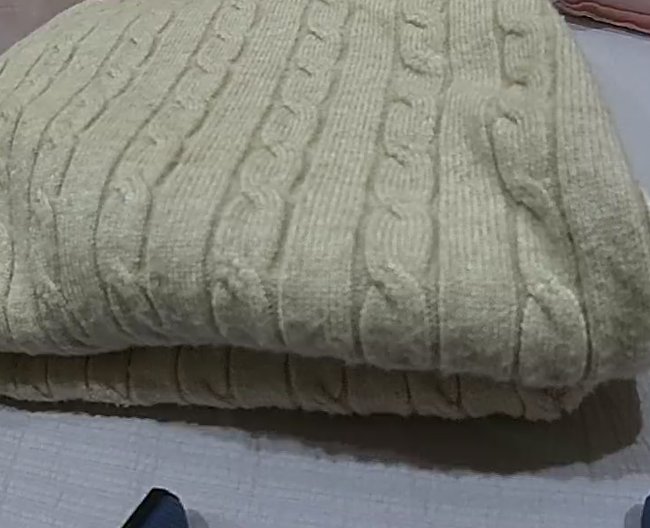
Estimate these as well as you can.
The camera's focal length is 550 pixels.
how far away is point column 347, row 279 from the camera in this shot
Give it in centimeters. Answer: Its depth is about 9.0 cm.
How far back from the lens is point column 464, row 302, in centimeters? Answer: Close to 8.4 cm.
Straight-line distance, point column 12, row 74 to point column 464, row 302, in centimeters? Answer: It comes to 15.4 cm.
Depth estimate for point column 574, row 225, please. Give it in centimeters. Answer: 8.5 cm, roughly.
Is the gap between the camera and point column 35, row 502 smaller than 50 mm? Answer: no
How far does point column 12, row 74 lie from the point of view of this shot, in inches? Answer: I'd estimate 5.8 in.
